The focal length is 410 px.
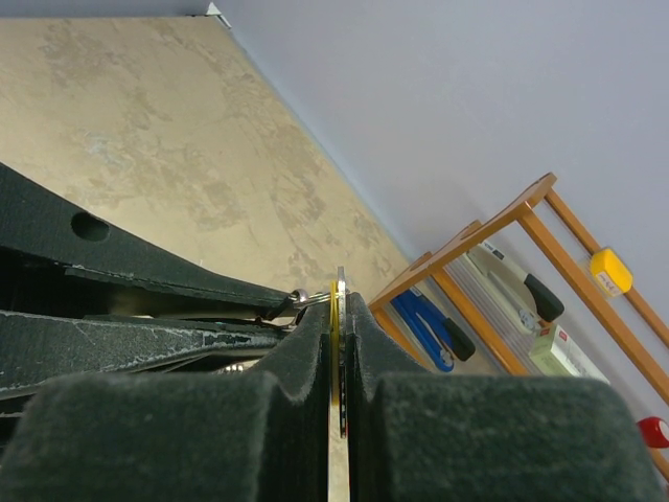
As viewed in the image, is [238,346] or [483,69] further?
[483,69]

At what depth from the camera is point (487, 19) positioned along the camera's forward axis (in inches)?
21.63

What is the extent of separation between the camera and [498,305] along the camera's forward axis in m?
0.559

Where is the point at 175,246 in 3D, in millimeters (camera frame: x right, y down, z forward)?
(-211, -13, 520)

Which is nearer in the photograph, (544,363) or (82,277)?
(82,277)

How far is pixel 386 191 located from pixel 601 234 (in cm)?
34.8

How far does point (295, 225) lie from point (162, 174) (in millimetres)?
203

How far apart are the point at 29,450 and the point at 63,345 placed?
7.9 centimetres

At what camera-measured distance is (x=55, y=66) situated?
0.550m

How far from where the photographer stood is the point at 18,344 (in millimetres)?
90

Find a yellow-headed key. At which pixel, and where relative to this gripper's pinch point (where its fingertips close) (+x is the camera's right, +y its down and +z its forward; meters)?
(335, 315), offset (-0.001, 0.001, -0.031)

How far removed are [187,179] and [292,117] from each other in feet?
0.890

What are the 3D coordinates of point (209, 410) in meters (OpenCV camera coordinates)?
(-0.010, 0.012, 0.032)

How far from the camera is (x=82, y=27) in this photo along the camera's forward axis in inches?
23.77

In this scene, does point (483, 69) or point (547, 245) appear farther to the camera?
point (483, 69)

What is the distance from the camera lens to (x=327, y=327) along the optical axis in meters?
0.108

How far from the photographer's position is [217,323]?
0.128 metres

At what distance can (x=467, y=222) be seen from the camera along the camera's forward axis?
2.244 feet
